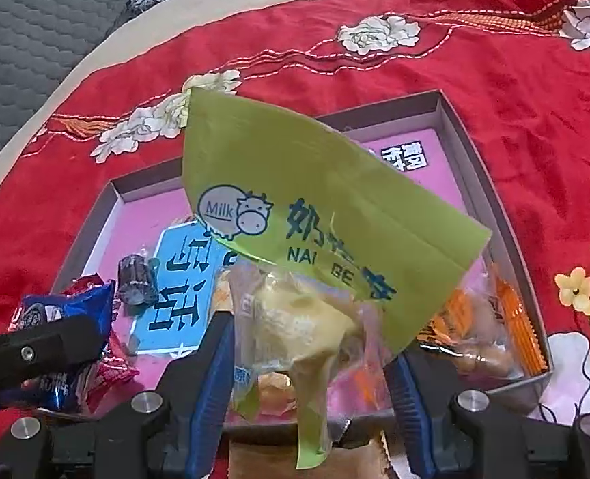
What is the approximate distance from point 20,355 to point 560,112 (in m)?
0.351

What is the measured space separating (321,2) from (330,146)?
1.838 feet

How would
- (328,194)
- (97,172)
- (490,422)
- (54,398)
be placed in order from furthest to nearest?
(97,172)
(54,398)
(328,194)
(490,422)

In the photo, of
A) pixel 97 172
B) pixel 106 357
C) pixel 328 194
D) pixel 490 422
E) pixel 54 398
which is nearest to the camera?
pixel 490 422

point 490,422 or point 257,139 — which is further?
point 257,139

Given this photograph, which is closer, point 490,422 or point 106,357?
point 490,422

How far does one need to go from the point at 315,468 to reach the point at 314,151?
0.436 feet

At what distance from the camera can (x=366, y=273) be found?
3.65 inches

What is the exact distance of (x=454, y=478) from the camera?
0.213 feet

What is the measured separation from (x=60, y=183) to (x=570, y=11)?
61.1 centimetres

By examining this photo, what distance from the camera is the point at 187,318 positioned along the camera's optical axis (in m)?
0.257

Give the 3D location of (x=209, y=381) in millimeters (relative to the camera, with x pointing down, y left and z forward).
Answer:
(32, 19, 88)

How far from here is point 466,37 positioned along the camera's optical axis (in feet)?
1.181

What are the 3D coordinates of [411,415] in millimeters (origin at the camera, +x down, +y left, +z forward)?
(38, -25, 82)

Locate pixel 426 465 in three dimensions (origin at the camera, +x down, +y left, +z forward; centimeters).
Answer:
(4.3, -2.4, 6.8)

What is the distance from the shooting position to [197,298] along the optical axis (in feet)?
0.868

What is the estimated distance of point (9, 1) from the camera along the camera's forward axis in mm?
701

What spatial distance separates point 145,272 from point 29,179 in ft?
1.134

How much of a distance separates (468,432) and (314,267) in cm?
5.3

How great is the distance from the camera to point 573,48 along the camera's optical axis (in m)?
0.307

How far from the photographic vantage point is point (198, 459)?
2.77 inches

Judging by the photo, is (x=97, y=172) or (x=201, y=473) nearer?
(x=201, y=473)

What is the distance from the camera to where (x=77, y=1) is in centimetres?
91.3
